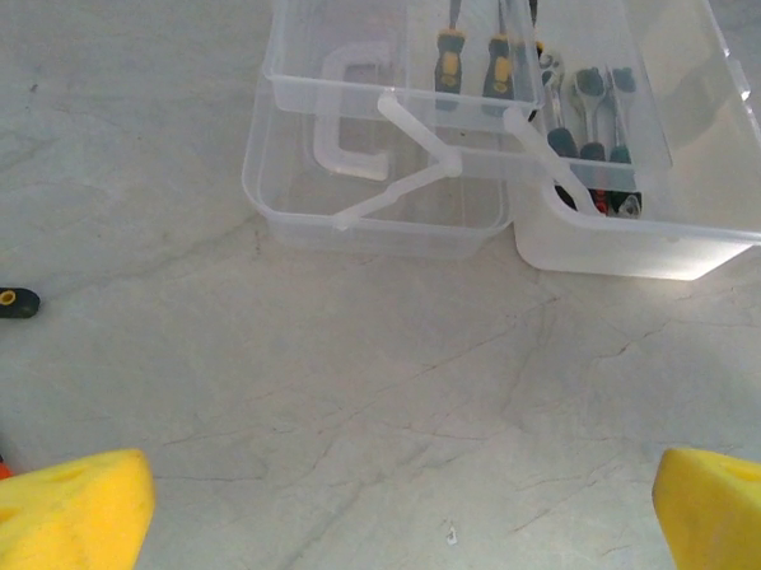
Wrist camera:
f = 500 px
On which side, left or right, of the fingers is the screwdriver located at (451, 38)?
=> Right
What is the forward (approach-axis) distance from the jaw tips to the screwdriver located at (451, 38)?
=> Roughly 10.6 inches
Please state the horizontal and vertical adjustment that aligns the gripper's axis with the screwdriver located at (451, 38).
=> Right 1.2 inches; up 3.0 inches
